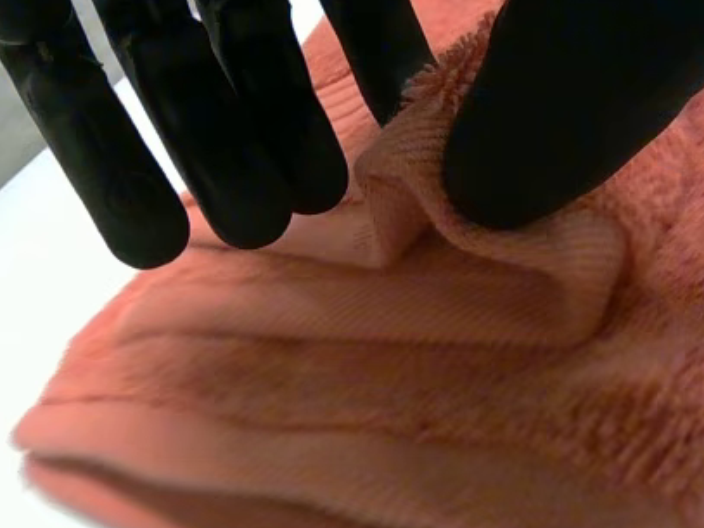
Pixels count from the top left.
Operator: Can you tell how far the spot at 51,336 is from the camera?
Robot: 39.7cm.
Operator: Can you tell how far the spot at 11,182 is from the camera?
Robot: 58.1cm.
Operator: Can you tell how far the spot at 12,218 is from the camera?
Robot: 53.0cm.
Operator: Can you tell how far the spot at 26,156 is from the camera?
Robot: 59.5cm.
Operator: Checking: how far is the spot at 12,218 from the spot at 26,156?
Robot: 9.2cm.
